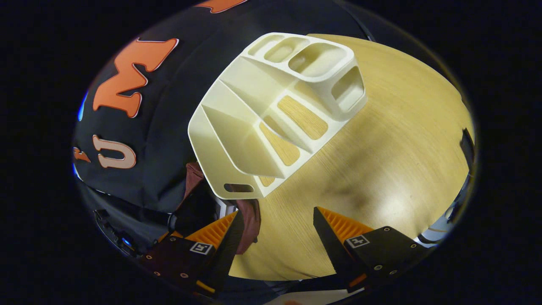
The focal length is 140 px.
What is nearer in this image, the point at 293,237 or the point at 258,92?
the point at 293,237

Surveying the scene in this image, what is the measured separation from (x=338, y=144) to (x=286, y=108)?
0.182m

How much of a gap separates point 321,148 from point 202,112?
297 mm

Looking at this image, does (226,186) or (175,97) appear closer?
(226,186)

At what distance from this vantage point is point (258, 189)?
0.330 metres

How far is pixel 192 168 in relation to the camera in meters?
0.446

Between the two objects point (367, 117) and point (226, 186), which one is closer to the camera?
point (367, 117)

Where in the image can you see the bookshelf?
[271, 118]

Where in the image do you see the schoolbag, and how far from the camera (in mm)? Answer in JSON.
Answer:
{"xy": [250, 216], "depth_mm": 296}

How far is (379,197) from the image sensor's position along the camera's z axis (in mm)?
159

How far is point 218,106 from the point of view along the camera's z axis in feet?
1.031

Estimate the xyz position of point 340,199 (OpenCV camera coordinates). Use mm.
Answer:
(121, 86, 204)

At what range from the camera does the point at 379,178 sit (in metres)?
0.166

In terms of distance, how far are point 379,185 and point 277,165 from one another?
220mm

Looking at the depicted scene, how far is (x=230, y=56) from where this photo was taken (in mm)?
349

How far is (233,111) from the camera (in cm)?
34.5

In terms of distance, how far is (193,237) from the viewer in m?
0.075

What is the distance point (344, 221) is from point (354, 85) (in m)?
0.254

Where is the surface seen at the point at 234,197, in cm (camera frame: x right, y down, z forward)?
(-7.6, 9.6, 26.2)
